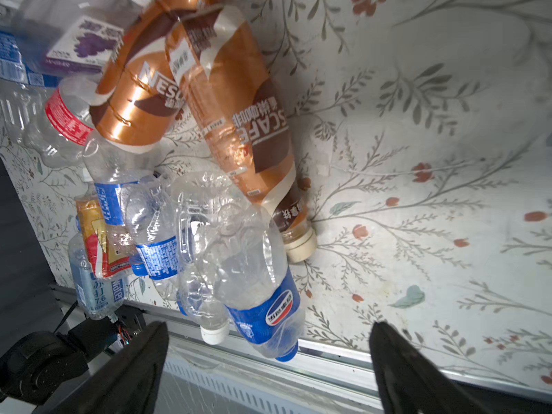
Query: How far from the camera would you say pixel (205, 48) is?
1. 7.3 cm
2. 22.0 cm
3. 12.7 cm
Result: 3
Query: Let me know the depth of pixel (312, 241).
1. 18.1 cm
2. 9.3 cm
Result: 1
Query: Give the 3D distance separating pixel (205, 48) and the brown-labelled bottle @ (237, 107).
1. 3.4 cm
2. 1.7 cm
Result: 1
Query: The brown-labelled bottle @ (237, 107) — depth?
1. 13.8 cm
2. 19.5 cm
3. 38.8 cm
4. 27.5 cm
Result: 1
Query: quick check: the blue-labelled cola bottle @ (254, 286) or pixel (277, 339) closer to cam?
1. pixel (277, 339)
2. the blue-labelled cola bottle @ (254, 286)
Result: 2
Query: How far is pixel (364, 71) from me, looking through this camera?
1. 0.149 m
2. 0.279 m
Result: 1
